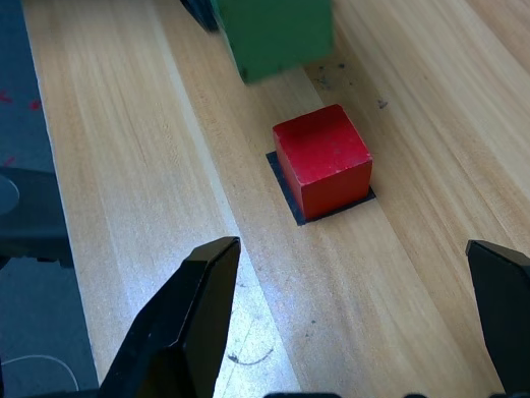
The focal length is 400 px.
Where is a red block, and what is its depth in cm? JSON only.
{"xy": [324, 157], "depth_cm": 20.4}
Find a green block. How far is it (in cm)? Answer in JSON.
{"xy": [277, 29], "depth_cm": 14.7}
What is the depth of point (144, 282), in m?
0.218
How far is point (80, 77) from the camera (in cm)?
28.1
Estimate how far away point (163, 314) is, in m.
0.086
